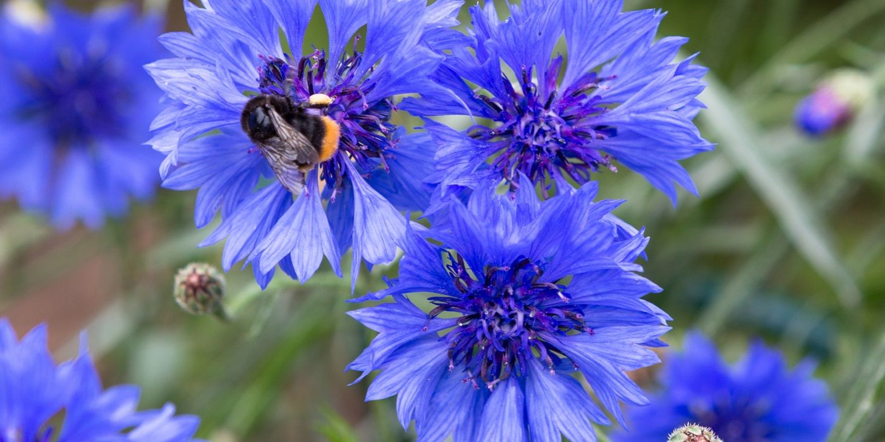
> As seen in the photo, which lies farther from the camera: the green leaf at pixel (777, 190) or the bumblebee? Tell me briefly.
The farther one is the green leaf.
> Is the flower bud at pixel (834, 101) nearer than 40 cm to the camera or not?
yes
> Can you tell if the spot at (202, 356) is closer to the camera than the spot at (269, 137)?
no
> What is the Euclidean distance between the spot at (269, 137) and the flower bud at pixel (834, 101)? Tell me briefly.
About 12.3 cm apart.
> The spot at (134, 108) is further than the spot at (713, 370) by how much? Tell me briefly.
The spot at (134, 108) sits 9.0 cm further back.
